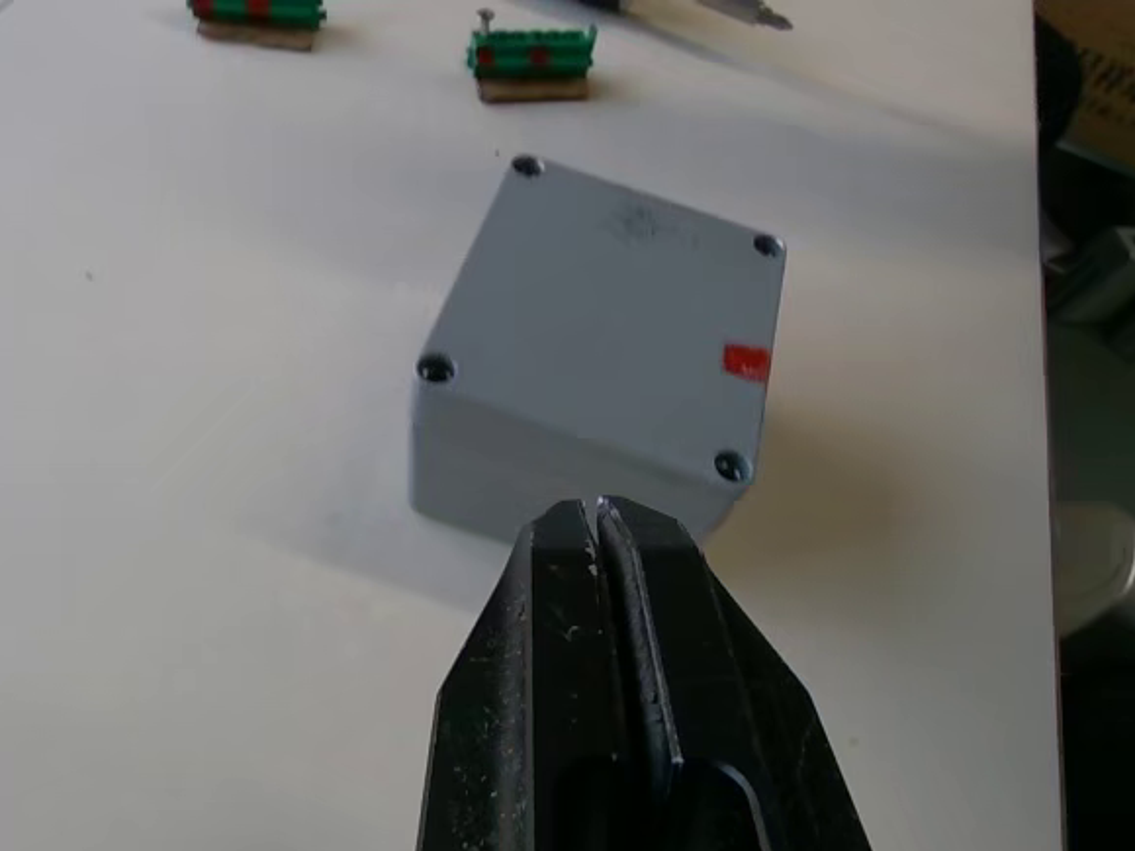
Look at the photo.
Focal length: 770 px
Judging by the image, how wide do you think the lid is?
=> 0.069 metres
